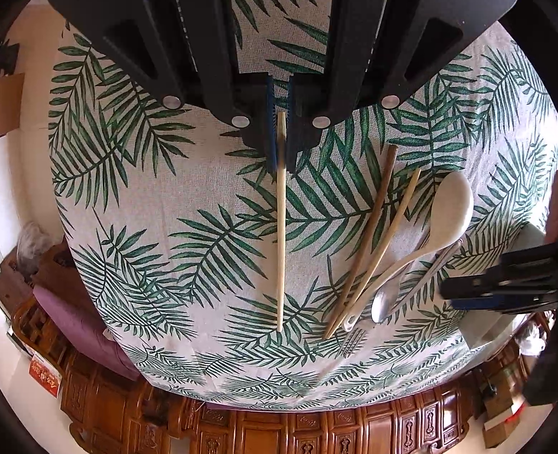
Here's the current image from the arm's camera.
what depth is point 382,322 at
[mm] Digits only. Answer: 217
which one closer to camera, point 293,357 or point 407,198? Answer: point 407,198
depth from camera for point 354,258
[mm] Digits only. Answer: 167
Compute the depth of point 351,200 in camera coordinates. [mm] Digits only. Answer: 142
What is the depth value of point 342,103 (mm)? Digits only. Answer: 66
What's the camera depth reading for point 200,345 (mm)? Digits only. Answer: 242
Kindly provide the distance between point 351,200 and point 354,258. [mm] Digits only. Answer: 51
